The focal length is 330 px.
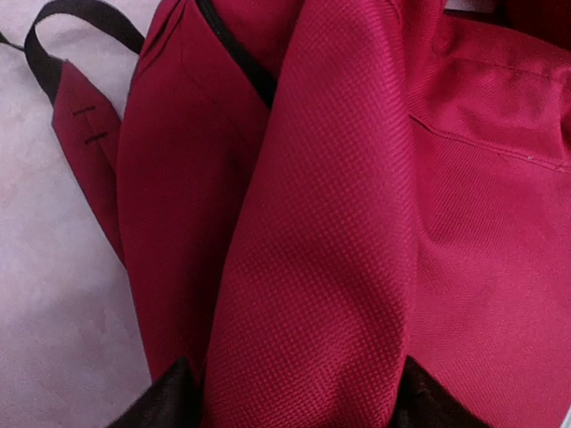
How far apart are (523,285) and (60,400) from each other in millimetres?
237

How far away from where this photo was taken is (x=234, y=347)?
66mm

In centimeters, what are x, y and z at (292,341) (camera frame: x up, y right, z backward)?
(-2.5, 0.1, -6.2)

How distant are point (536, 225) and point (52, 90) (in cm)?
29.6

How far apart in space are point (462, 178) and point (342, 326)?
0.359ft

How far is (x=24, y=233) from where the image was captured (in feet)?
0.486

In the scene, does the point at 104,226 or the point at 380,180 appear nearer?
the point at 380,180

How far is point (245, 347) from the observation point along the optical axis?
64 millimetres

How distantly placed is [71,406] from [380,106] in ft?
0.613

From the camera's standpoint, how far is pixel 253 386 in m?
0.062

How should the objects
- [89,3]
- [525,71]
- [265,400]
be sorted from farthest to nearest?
[89,3], [525,71], [265,400]

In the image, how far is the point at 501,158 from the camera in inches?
5.46

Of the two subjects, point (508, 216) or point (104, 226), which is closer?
point (508, 216)

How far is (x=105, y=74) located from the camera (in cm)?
20.4

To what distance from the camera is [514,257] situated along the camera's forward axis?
0.127 meters

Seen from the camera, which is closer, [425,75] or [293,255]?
[293,255]

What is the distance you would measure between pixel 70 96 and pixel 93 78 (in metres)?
0.035

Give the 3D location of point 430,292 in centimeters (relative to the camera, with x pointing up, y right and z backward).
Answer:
(-3.2, 5.9, -12.3)

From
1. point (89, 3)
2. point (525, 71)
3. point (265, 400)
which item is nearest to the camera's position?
point (265, 400)

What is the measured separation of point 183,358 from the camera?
89 millimetres

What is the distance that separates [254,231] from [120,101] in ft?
0.617

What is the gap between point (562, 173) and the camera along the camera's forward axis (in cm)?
14.2

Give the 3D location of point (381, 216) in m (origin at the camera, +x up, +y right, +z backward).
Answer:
(0.000, 0.019, -0.062)
